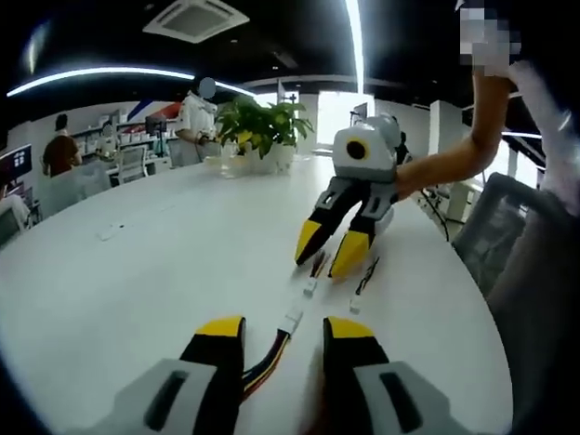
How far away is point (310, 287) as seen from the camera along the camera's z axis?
172mm

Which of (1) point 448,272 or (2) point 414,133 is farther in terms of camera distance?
(2) point 414,133

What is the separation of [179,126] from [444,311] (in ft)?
5.764

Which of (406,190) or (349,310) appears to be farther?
(406,190)

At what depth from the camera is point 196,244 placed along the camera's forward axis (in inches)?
9.59

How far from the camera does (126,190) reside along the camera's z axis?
578 millimetres

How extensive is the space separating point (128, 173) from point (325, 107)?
199.14 inches

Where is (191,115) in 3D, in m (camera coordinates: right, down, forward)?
(-0.802, -0.852, 1.309)

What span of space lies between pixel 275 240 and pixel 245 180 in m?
0.422

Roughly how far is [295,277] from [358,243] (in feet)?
0.239

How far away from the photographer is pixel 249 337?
0.405 feet

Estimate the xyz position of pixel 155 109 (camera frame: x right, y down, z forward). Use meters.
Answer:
(-4.128, -3.433, 4.296)

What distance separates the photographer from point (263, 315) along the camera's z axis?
146mm

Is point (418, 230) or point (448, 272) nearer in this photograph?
point (448, 272)

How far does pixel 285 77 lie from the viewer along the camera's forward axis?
14.745ft

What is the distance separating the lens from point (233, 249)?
23.9 centimetres

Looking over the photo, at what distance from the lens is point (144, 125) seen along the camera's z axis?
13.208ft
